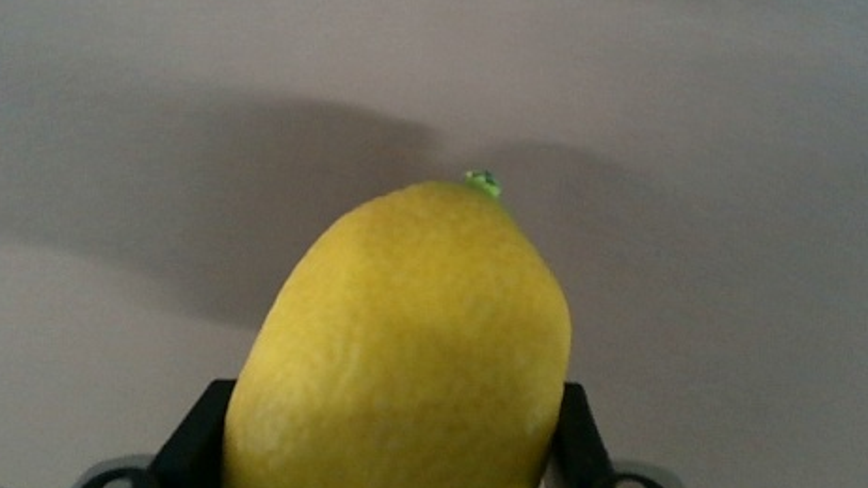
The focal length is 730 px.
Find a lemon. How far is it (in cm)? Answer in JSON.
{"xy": [394, 404], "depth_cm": 11.1}
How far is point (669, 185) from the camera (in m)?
0.188
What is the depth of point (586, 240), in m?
0.195
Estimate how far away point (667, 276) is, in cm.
19.9
